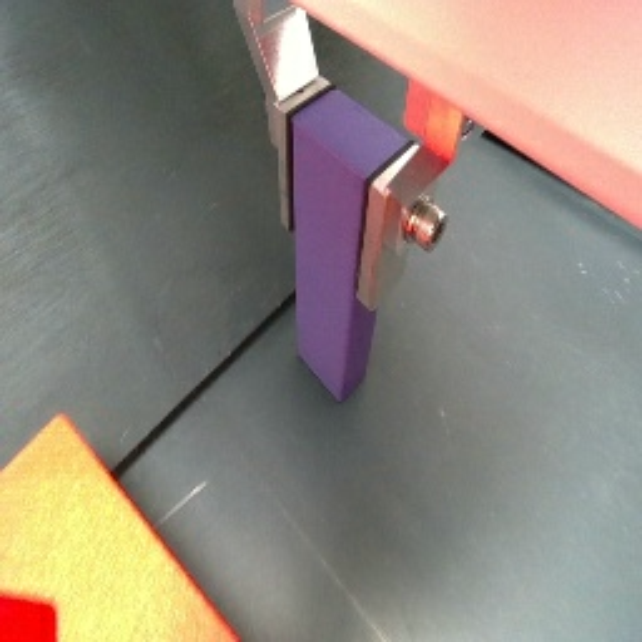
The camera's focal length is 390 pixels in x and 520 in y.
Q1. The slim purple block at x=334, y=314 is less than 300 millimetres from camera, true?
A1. Yes.

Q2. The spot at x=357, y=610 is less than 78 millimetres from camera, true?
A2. No.

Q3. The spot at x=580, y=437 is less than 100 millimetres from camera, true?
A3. No.

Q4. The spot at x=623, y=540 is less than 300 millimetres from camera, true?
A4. Yes.

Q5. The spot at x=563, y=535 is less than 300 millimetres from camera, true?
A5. Yes.

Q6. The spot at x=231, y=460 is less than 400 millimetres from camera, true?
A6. Yes.

